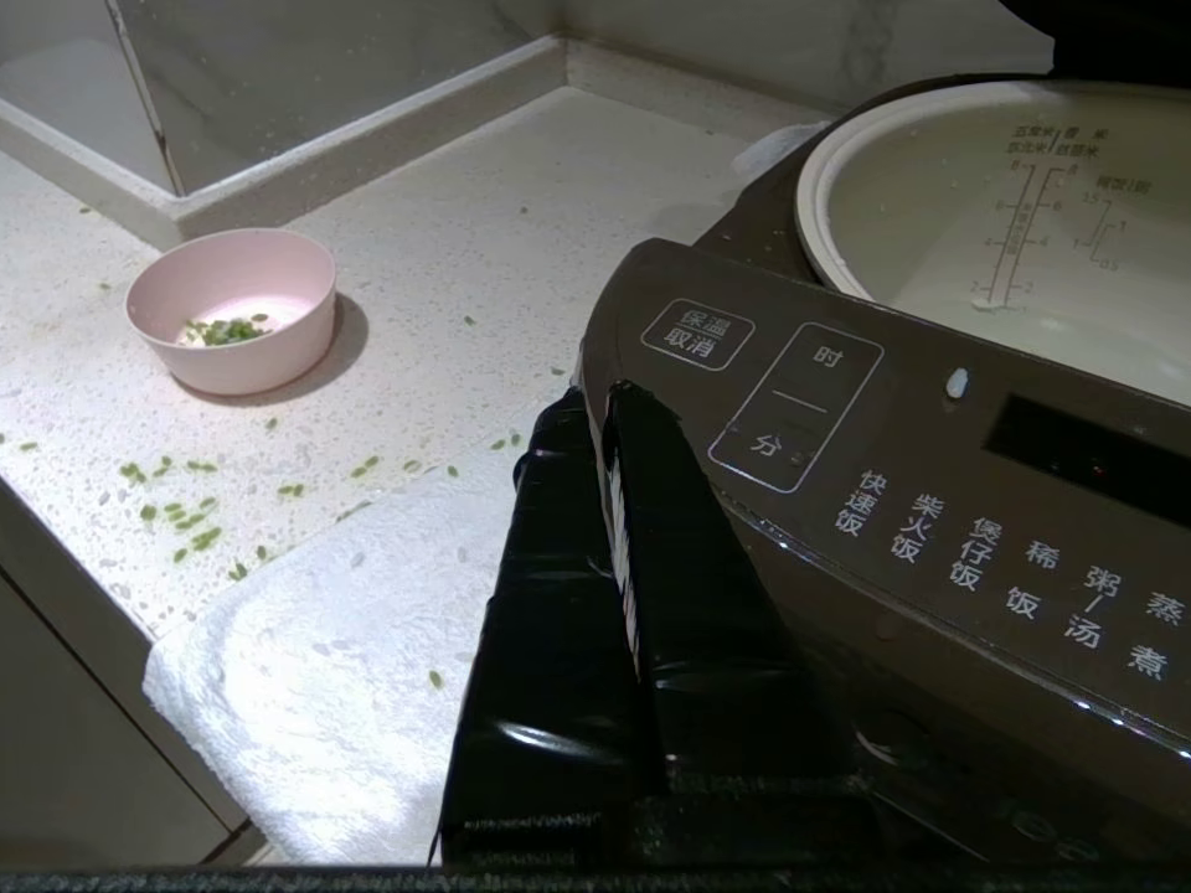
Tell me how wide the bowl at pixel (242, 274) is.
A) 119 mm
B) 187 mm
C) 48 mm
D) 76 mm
A)
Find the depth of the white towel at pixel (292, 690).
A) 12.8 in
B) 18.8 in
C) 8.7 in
A)
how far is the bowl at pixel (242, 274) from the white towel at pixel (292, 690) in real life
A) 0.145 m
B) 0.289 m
B)
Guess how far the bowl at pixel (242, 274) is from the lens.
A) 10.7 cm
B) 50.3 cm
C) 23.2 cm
B)
